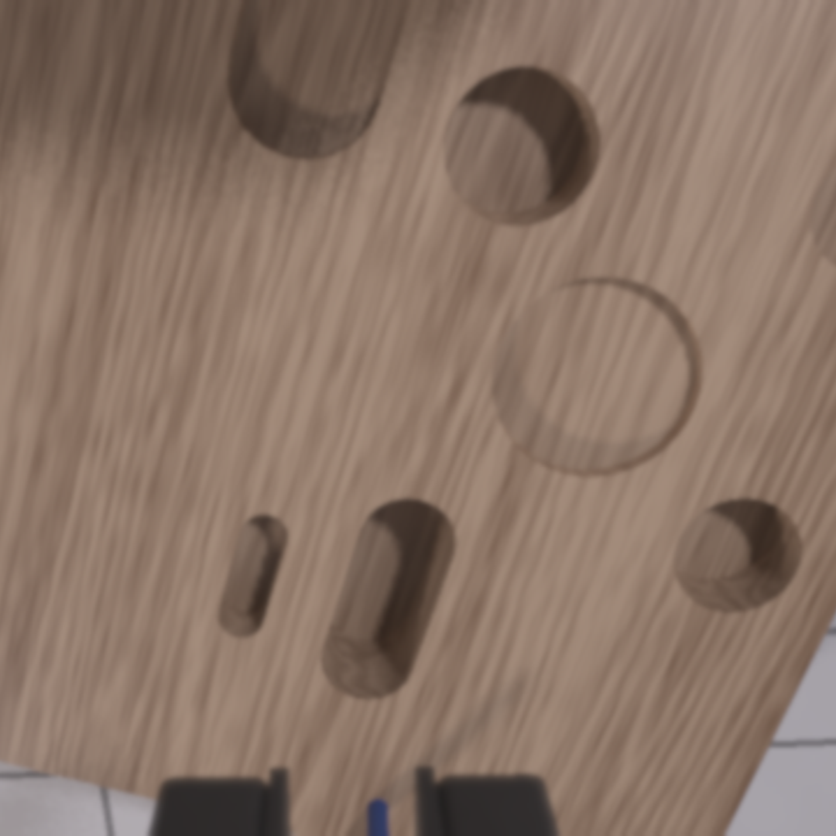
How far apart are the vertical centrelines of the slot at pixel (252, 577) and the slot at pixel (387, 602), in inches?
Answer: 1 inch
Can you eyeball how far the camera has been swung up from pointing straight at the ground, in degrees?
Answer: 19 deg
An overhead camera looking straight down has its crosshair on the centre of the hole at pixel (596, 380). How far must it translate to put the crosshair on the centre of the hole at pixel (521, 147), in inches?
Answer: 2 inches
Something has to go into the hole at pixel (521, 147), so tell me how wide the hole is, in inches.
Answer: 1 inch
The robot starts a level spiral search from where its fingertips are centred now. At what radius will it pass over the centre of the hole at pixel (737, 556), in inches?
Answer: 3 inches
